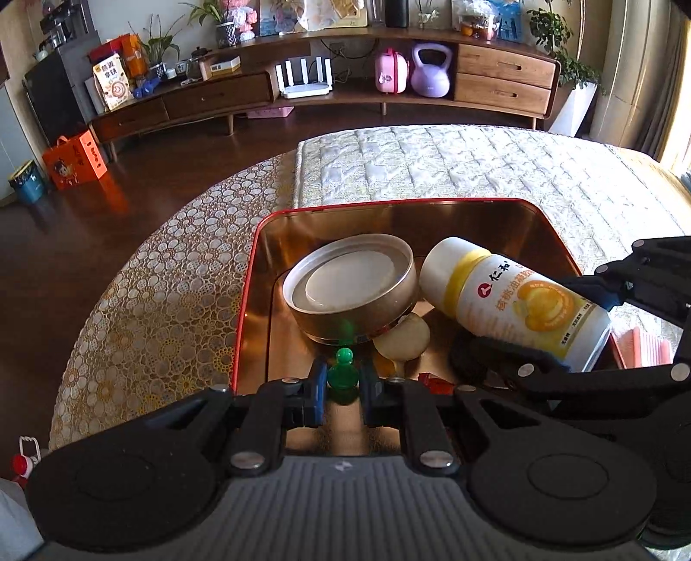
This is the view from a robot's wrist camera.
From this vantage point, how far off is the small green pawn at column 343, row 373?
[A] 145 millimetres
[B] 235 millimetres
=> [A]
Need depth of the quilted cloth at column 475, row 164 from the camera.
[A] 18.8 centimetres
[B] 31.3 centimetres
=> [B]
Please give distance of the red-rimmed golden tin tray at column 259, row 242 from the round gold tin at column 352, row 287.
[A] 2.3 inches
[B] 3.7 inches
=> [A]
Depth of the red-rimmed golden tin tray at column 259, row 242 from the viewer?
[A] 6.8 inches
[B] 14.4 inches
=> [A]
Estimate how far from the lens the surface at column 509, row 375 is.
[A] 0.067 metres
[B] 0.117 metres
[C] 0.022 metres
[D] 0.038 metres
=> [B]
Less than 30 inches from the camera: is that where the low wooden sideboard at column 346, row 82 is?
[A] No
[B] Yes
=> [A]
